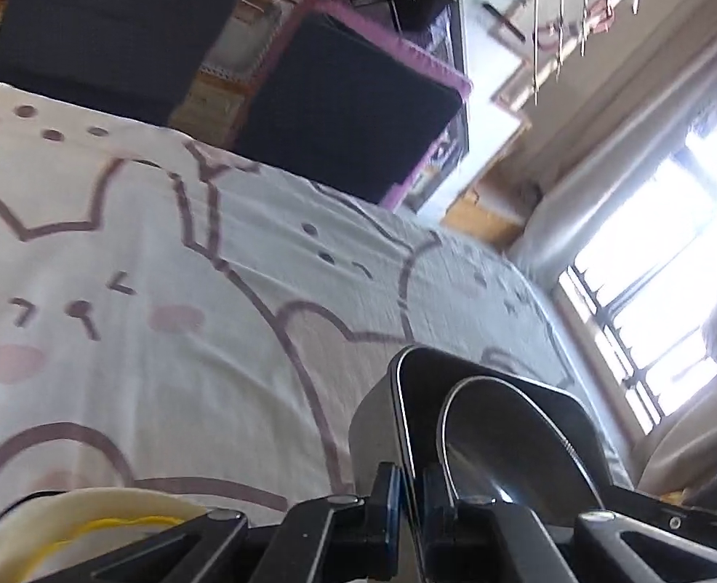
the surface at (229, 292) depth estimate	18.4 in.
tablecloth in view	Yes.
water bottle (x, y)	Not visible.
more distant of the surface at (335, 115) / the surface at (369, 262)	The surface at (335, 115).
